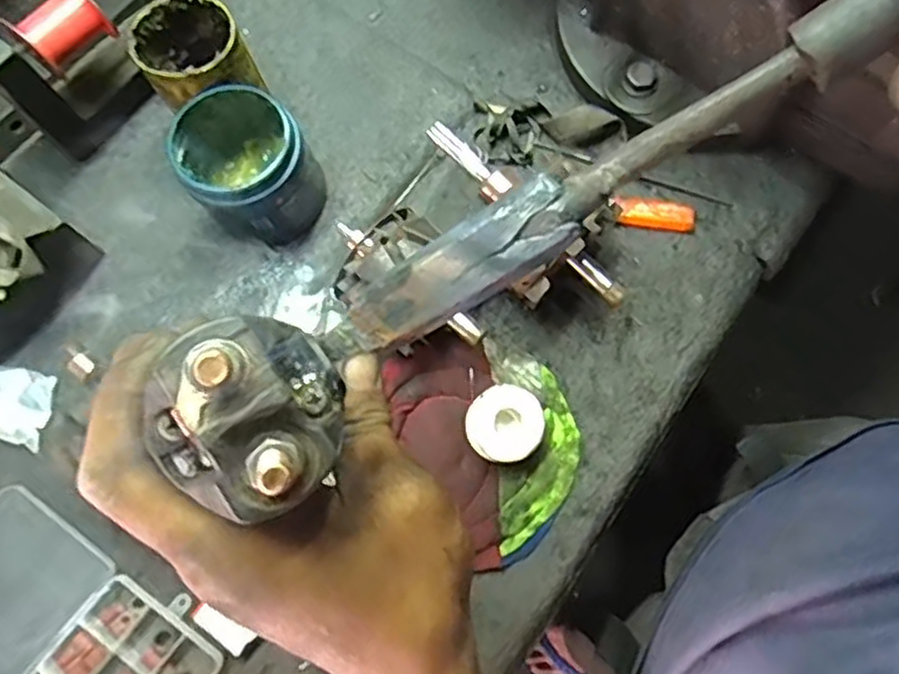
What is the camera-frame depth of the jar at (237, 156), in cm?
55.2
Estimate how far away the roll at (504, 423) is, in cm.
52.3
